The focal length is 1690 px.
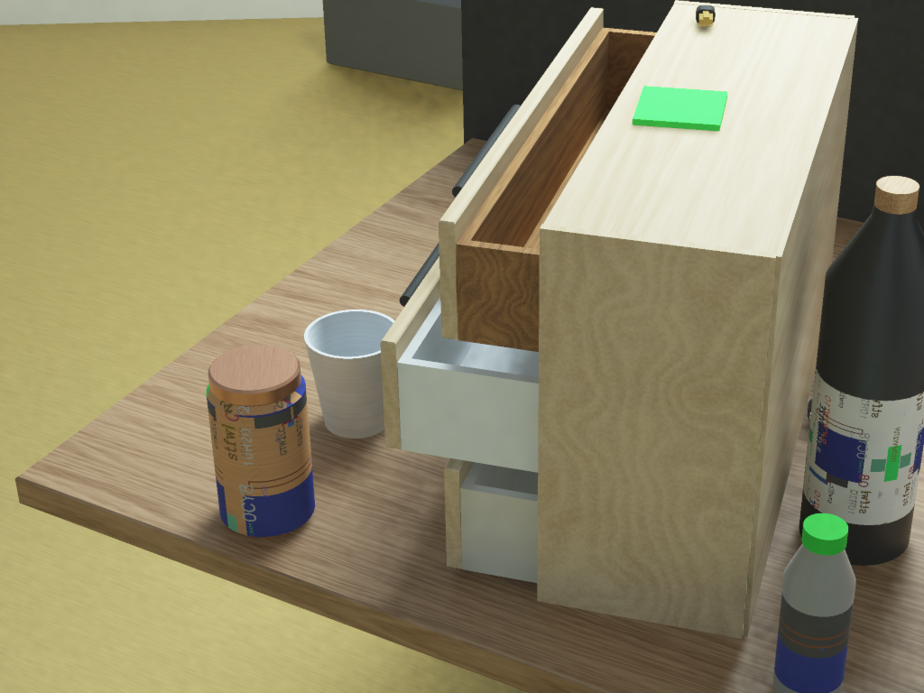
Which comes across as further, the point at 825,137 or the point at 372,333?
the point at 372,333

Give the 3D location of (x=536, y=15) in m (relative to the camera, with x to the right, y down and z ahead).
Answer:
(0.085, -0.377, 1.930)

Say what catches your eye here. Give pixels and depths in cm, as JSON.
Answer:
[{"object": "tile", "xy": [680, 108], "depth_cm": 129.8}, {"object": "plug", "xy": [705, 15], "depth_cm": 145.0}]

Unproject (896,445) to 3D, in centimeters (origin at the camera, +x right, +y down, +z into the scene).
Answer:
(32.9, 7.5, 127.9)

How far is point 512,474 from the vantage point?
4.649ft

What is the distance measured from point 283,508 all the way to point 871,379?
18.60 inches

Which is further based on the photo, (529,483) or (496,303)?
(529,483)

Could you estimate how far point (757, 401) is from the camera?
1.16 meters

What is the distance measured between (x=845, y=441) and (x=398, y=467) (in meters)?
0.39

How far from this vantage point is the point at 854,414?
126.9 cm

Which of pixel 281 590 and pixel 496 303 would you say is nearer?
pixel 496 303

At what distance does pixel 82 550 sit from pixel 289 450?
3.903 ft

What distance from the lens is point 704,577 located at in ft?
4.09

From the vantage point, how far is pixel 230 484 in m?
1.35

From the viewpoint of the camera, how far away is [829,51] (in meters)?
1.41

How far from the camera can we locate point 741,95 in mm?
1332

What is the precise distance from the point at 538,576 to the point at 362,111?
260.7 centimetres

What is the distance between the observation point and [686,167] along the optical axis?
1.22m
